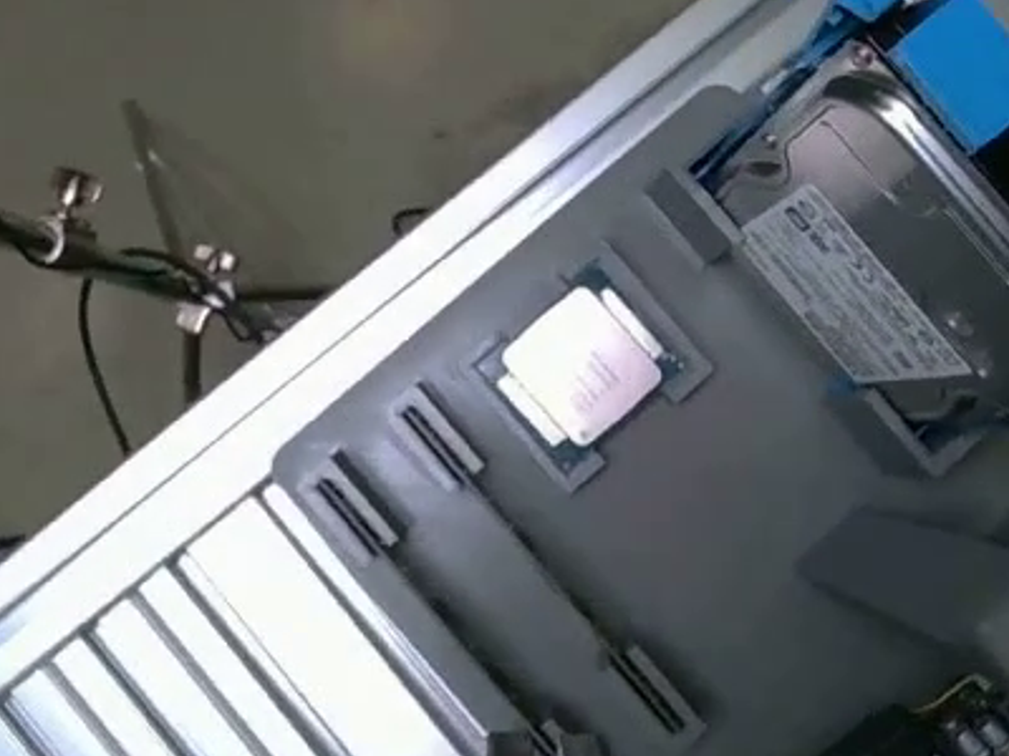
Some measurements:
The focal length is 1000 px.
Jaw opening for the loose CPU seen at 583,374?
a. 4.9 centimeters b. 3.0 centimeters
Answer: a. 4.9 centimeters
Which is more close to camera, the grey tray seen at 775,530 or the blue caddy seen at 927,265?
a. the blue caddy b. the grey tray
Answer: a. the blue caddy
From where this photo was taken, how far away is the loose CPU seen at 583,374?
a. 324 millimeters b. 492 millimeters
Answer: a. 324 millimeters
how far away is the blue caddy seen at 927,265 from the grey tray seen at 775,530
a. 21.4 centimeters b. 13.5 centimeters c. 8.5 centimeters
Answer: b. 13.5 centimeters
